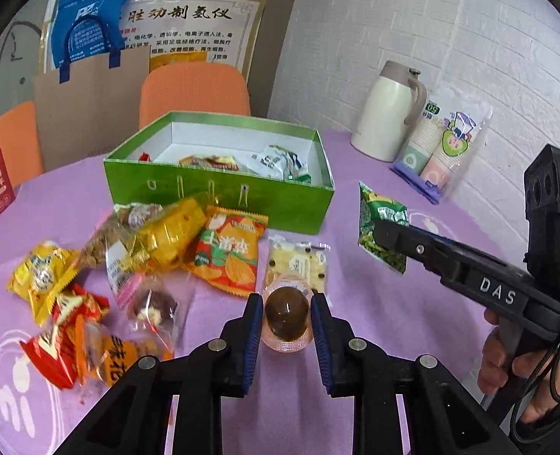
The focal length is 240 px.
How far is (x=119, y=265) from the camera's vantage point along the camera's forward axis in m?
0.169

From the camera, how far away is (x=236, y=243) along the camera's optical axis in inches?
9.04

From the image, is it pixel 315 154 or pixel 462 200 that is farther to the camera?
pixel 462 200

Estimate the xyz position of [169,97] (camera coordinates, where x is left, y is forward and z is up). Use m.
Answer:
(0.326, 0.566, 0.386)

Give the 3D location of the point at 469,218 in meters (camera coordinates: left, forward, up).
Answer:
(-0.453, 0.435, 0.029)

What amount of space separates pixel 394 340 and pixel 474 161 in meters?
0.475

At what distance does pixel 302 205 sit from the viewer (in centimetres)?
25.7

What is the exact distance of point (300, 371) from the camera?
0.537 feet

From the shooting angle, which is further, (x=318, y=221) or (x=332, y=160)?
(x=332, y=160)

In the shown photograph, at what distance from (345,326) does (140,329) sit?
0.556 ft

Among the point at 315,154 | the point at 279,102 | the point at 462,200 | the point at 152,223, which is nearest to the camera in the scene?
the point at 152,223

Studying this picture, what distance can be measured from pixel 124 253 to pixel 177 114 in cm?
31.3

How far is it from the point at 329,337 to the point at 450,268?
0.217ft

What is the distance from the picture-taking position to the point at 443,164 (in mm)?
407

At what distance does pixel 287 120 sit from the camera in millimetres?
995

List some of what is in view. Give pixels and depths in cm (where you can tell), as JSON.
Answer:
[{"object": "clear packet", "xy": [287, 315]}, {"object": "orange chips pack", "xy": [229, 253], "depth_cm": 22.3}, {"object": "cracker packet", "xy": [297, 265], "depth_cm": 23.0}, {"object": "cream jug", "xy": [390, 113], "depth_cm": 46.4}, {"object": "pea packet", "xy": [378, 216], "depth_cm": 15.1}, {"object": "open green box", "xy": [225, 197], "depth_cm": 25.1}]

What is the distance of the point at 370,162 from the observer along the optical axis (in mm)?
519

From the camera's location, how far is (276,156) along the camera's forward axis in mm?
357
